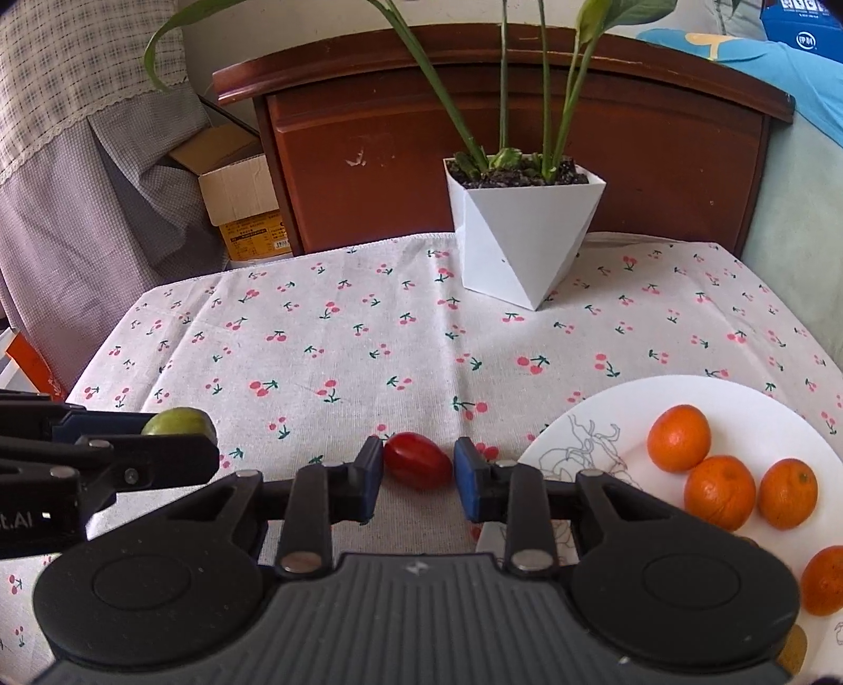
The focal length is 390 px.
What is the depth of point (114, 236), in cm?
33.4
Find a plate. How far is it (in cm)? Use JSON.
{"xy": [596, 417], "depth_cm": 15.9}
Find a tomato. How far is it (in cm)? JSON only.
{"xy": [418, 467], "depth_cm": 15.0}
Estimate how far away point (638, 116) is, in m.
0.225
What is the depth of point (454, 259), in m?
0.299
